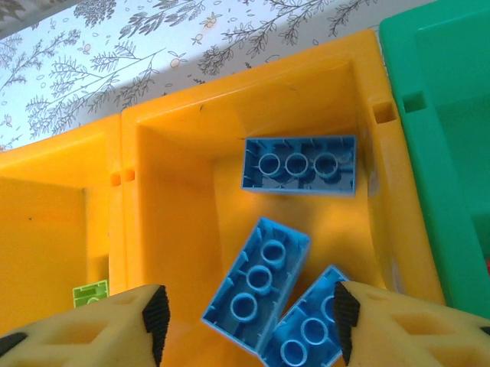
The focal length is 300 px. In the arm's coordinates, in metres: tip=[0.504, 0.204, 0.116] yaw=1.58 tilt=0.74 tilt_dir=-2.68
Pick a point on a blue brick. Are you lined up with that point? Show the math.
Blue brick: at (243, 311)
Where the gripper would land, going straight down: (300, 275)
Gap right in the image ≈ -0.028 m
Gap up in the image ≈ -0.018 m
Image right, in the arm's axes = (cos(yaw), sin(yaw)) = (cos(1.58), sin(1.58)) = (-0.009, 1.000)
Image up, in the arm's axes = (-sin(yaw), cos(yaw)) = (-1.000, -0.009)
Move = gap right × image right + gap up × image up = -0.028 × (-0.009, 1.000) + (-0.018) × (-1.000, -0.009) = (0.018, -0.028) m
New position = tip + move = (0.504, 0.204) + (0.018, -0.028) = (0.522, 0.176) m
Distance to move = √(0.018² + (-0.028)²) = 0.033 m
Lined up (within 0.02 m)? 0.033 ≥ 0.02, so no
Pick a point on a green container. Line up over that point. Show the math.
Green container: at (436, 43)
Where the gripper would land, going straight down: (300, 275)
Gap right in the image ≈ 0.067 m
Gap up in the image ≈ 0.087 m
Image right, in the arm's axes = (cos(yaw), sin(yaw)) = (cos(1.58), sin(1.58)) = (-0.009, 1.000)
Image up, in the arm's axes = (-sin(yaw), cos(yaw)) = (-1.000, -0.009)
Move = gap right × image right + gap up × image up = 0.067 × (-0.009, 1.000) + 0.087 × (-1.000, -0.009) = (-0.088, 0.066) m
New position = tip + move = (0.504, 0.204) + (-0.088, 0.066) = (0.416, 0.270) m
Distance to move = √((-0.088)² + 0.066²) = 0.110 m
Lined up already (within 0.02 m)? 0.110 ≥ 0.02, so no
